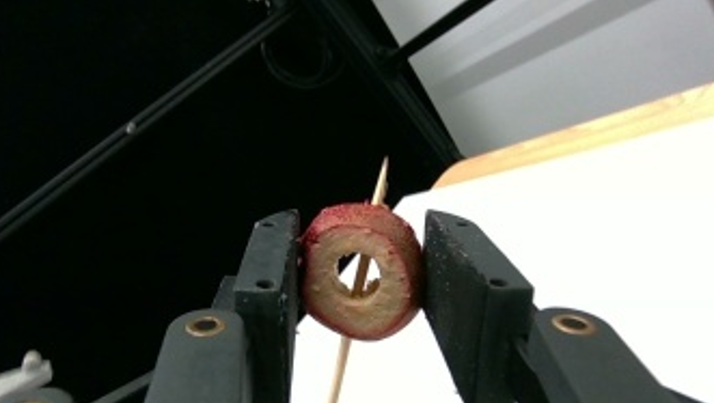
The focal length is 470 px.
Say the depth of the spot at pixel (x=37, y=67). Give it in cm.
approximately 116.1 centimeters

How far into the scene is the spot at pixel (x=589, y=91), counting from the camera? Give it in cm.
approximately 159.5 centimeters

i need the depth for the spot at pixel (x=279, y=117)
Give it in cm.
approximately 156.9 centimeters

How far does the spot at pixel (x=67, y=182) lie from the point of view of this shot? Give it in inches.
approximately 45.7 inches

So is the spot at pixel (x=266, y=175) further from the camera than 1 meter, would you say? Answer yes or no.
yes

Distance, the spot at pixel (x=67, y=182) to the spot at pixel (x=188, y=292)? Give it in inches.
approximately 17.2 inches

